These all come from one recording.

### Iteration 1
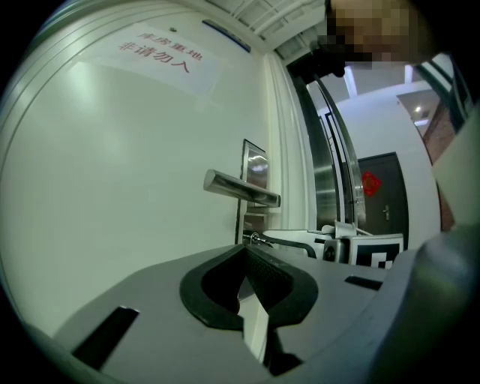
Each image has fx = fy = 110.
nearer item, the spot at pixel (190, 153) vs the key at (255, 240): spot at pixel (190, 153)
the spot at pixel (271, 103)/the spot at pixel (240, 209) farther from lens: spot at pixel (271, 103)

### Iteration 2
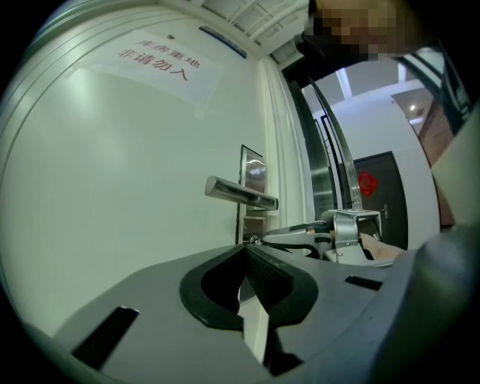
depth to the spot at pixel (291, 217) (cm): 25.9
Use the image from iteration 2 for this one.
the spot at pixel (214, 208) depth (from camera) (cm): 17.9
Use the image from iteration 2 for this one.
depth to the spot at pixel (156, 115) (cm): 13.3
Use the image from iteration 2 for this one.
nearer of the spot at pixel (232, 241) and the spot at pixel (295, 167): spot at pixel (232, 241)
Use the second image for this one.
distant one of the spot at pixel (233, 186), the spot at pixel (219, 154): spot at pixel (219, 154)
